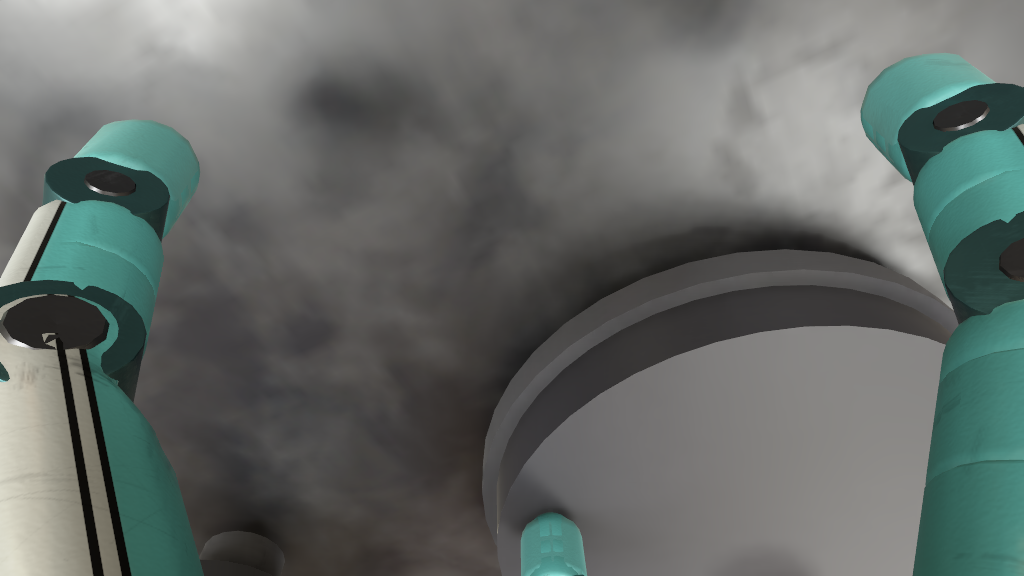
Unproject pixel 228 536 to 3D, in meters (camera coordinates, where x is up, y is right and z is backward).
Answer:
(-0.097, -0.111, -0.233)

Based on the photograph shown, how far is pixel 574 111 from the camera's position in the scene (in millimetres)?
163

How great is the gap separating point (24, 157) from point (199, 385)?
8.7 centimetres

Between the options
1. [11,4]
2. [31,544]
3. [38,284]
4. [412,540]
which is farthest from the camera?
[412,540]

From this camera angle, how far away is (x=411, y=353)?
0.20 m

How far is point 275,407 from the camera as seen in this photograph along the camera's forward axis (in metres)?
0.22

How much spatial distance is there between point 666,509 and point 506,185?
0.365 ft

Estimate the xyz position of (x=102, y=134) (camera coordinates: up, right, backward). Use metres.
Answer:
(0.028, -0.074, -0.108)

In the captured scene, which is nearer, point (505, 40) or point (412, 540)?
point (505, 40)

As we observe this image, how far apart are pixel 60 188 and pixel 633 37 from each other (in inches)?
5.04

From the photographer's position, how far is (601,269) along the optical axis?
190 millimetres

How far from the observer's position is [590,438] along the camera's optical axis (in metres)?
0.17

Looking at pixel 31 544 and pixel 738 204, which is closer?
pixel 31 544

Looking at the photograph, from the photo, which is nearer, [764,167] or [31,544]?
[31,544]

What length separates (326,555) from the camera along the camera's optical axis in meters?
0.26

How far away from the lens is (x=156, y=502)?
2.37 inches

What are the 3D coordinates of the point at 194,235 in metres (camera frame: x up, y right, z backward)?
(0.016, -0.095, -0.180)

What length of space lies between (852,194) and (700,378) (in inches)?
2.97

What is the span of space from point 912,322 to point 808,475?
0.178ft

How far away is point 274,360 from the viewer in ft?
0.67

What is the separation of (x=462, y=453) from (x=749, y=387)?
0.11 m

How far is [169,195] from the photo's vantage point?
10.0cm

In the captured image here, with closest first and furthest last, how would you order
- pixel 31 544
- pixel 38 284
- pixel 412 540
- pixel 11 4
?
pixel 31 544 → pixel 38 284 → pixel 11 4 → pixel 412 540
